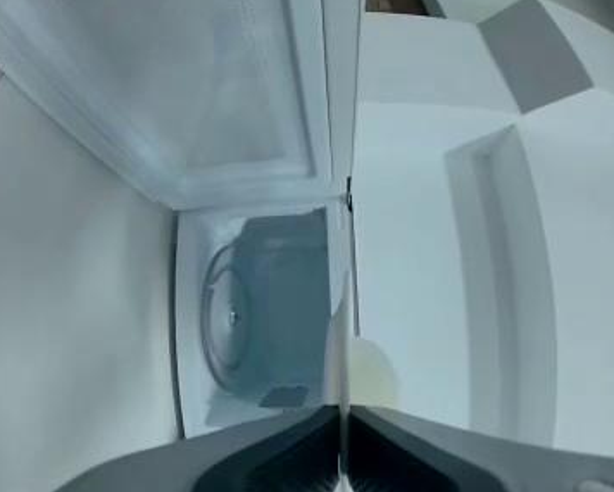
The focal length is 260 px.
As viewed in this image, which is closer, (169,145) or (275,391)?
(169,145)

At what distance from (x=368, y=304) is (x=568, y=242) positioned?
542 mm

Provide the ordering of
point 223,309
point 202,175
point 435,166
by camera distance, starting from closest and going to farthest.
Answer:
point 202,175 → point 223,309 → point 435,166

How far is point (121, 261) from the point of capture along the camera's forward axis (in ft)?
0.88

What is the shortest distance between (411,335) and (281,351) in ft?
1.08

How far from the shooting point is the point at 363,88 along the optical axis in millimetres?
574

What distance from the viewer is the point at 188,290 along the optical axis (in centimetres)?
33.6

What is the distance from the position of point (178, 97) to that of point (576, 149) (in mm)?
950

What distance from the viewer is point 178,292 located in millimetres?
333

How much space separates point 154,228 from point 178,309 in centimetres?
11.0

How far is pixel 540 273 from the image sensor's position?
0.48 meters

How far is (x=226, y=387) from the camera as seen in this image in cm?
36.6

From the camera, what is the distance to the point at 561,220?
46.8 centimetres

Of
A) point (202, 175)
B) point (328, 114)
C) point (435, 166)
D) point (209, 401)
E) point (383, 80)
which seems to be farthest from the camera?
point (435, 166)

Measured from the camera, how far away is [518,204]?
0.57 meters

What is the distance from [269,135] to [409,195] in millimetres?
563

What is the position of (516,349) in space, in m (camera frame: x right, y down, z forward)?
(0.580, 0.278, 0.545)

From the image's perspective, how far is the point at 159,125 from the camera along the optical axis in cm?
22.2

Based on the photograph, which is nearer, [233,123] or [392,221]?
[233,123]

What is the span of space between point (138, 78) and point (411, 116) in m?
0.59

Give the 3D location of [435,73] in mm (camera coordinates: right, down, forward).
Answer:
(315, -462, 575)

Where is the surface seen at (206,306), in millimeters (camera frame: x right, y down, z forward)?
(-142, 81, 351)

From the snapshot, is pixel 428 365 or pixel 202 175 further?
pixel 428 365
